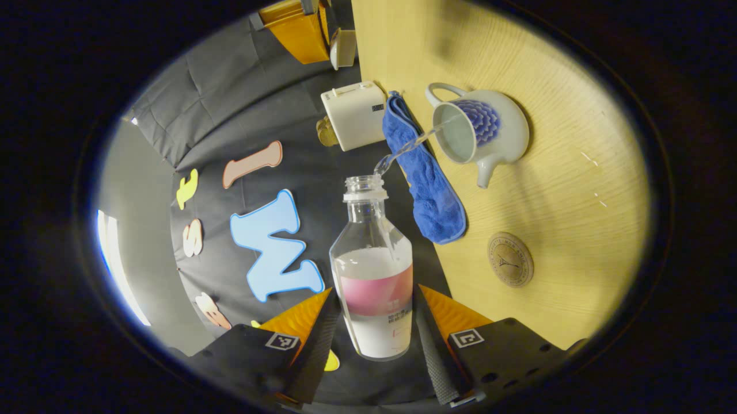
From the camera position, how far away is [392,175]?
583 mm

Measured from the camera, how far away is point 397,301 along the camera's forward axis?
110mm

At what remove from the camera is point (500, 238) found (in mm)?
211

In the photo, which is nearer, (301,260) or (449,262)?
(449,262)

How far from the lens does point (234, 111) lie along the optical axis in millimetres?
444

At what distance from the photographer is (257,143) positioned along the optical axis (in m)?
0.644

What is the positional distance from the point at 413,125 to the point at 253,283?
0.751m

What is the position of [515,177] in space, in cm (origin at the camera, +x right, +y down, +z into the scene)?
(15.8, -3.9, 15.2)

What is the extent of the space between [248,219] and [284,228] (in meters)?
0.171

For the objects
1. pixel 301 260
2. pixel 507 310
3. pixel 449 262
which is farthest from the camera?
pixel 301 260

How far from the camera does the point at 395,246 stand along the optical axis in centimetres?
11.4

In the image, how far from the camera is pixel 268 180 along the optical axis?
600mm

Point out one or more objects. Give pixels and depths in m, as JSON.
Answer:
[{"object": "coaster", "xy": [510, 259], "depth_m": 0.196}]

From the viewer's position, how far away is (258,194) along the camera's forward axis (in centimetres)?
59.1

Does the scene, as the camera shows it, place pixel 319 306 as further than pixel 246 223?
No

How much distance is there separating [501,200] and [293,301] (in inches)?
25.32

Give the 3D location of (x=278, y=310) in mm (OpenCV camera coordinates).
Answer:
(-328, 412, 502)

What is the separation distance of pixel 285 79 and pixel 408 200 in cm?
64.7
